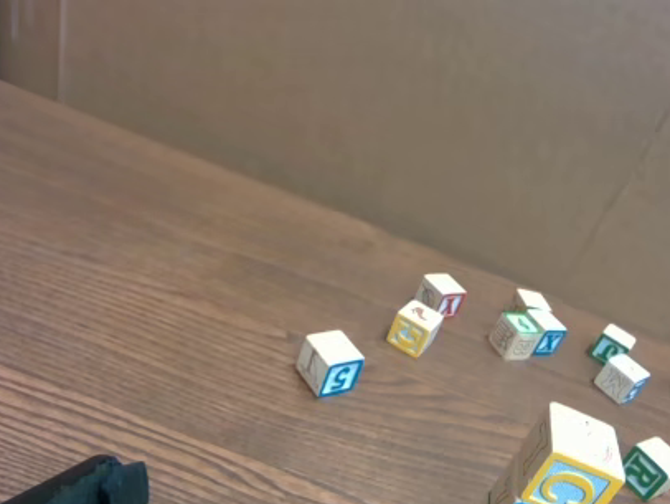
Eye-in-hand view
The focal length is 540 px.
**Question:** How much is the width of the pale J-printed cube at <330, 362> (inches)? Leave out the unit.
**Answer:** 1.8

